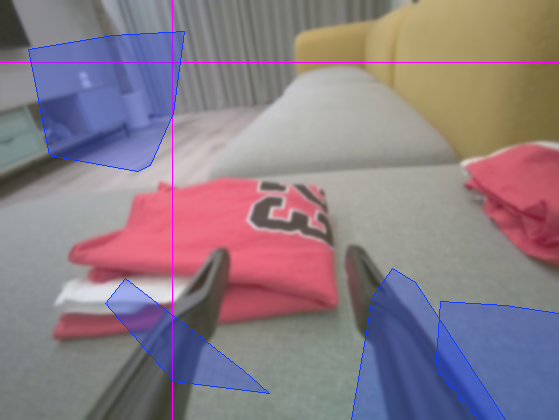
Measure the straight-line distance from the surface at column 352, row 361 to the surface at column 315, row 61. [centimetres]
285.3 cm.

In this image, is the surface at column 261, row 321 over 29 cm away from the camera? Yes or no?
No.

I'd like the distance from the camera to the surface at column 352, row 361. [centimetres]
16.2 cm.

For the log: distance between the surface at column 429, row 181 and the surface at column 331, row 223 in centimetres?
16.1 cm.

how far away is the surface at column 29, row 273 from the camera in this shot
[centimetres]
28.7 cm.

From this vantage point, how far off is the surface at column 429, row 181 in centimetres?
35.7 cm.

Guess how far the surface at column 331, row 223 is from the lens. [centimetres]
28.6 cm.

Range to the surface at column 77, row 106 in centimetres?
237.0 cm.

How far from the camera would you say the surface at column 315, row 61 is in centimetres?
263.2 cm.

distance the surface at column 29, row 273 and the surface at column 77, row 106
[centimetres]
265.6 cm.

